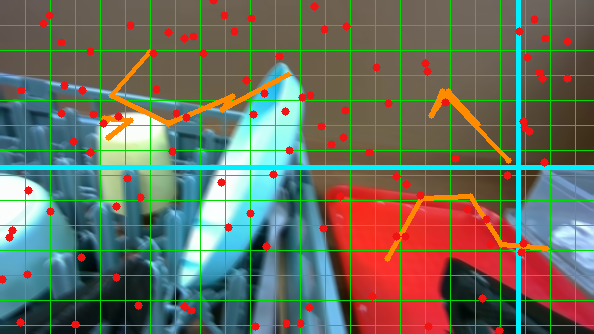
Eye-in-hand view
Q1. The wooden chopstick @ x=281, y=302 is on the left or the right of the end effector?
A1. Left.

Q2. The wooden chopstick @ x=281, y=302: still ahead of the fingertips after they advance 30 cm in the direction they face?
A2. No.

